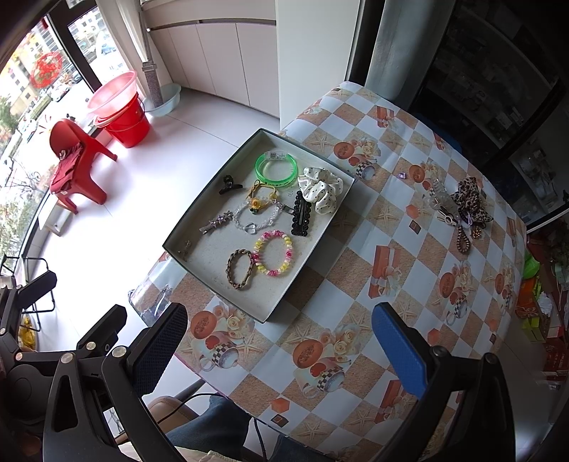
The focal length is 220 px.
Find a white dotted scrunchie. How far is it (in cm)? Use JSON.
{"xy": [319, 185], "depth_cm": 32.7}
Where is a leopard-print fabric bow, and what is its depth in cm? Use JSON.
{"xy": [463, 201], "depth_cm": 34.8}
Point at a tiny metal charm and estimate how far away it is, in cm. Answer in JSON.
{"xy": [228, 215], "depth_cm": 36.7}
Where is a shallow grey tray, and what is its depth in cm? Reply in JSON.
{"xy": [210, 251], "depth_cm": 36.0}
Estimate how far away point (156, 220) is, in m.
1.005
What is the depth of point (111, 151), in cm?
116.7
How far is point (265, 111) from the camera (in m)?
1.061
